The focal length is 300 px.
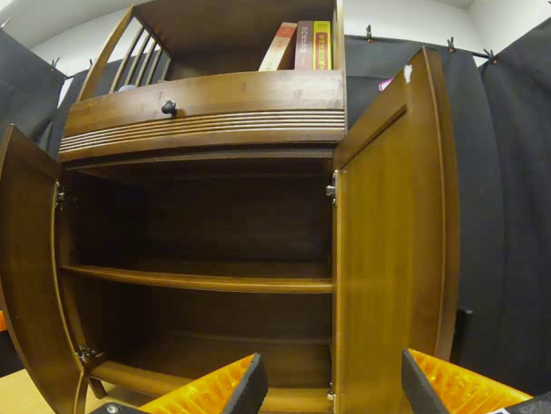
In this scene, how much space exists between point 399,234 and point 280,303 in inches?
27.55

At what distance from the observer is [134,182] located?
770mm

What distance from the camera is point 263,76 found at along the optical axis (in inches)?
18.63

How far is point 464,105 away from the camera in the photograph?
948mm

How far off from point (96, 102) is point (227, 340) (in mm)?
778

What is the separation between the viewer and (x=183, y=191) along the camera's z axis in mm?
838

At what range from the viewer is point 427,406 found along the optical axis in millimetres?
78

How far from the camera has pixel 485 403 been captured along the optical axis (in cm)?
5.9

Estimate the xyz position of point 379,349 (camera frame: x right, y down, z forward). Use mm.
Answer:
(89, 146, 220)

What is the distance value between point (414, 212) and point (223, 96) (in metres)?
0.42

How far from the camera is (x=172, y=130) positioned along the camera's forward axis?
1.529 feet

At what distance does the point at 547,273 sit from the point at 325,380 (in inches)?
30.59

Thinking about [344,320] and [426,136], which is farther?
[344,320]

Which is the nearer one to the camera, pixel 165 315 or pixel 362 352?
pixel 362 352

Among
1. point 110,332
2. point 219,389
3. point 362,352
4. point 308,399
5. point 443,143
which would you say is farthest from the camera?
point 110,332

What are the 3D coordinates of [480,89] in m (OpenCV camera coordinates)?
(0.865, -0.609, 0.947)

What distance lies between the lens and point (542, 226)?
2.130 ft

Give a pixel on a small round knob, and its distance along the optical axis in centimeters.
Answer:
(168,107), 45.5 centimeters
